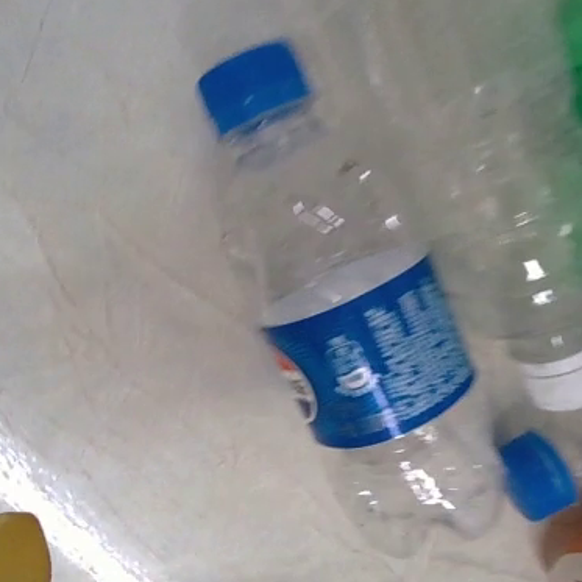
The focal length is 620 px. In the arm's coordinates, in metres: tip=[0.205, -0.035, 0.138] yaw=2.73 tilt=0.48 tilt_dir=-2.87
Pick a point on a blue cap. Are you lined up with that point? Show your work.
Blue cap: at (259, 81)
Spot straight below the gripper: (200, 364)
Offset right in the image ≈ 0.013 m
Offset up in the image ≈ 0.085 m
Image right, in the arm's axes = (cos(yaw), sin(yaw)) = (cos(2.73), sin(2.73)) = (-0.916, 0.400)
Image up, in the arm's axes = (-sin(yaw), cos(yaw)) = (-0.400, -0.916)
Move = offset right · image right + offset up · image up = 0.013 · (-0.916, 0.400) + 0.085 · (-0.400, -0.916) = (-0.046, -0.073) m
New position = tip + move = (0.205, -0.035) + (-0.046, -0.073) = (0.159, -0.108) m
Length of the move = √((-0.046)² + (-0.073)²) = 0.086 m
Lined up (within 0.02 m)? 0.086 ≥ 0.02, so no
